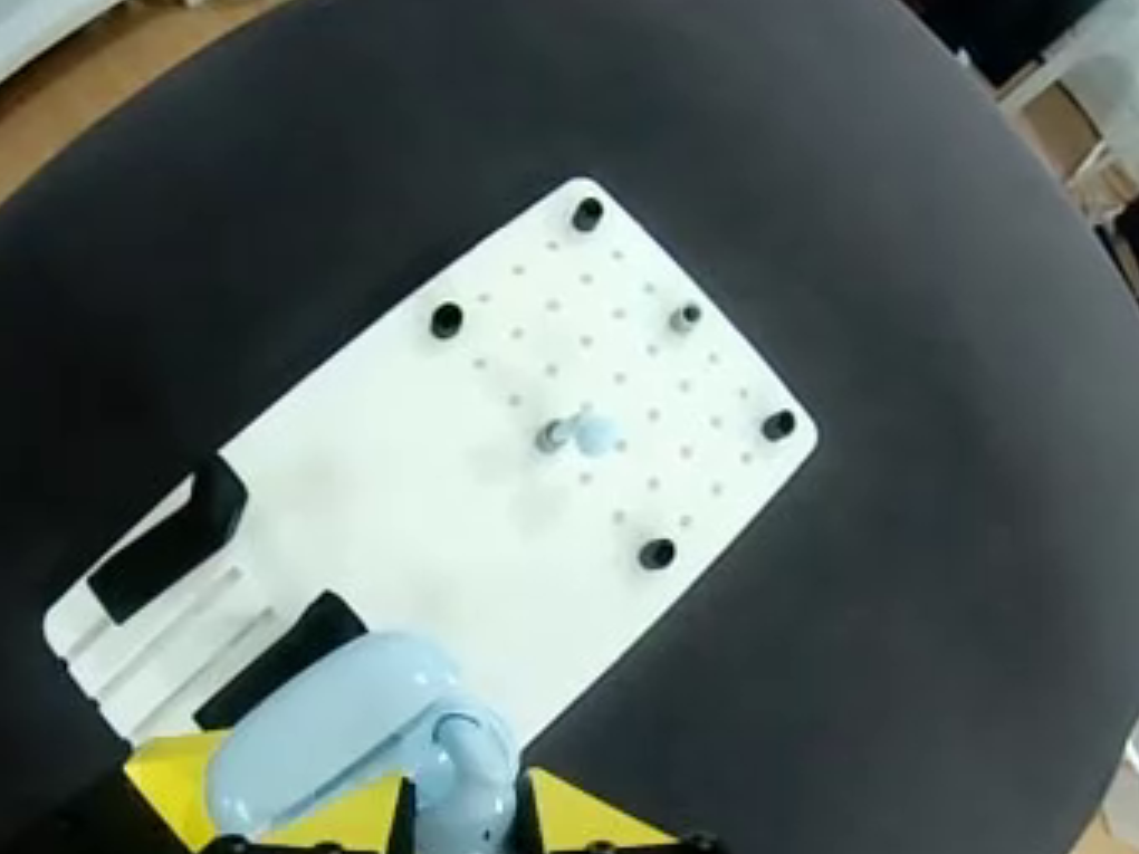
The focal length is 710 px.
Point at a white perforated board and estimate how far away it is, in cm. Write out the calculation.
Location: (407, 490)
Endpoints: (301, 386), (575, 698)
Apparent span = √((575 - 301)² + (698 - 386)²) = 415 px
True span ≈ 15.8 cm
Distance = focal length · true span / apparent span = 710 · 15.8 / 415 = 27.0 cm
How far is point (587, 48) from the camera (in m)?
0.308
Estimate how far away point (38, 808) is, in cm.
22.8
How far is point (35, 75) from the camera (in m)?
0.981
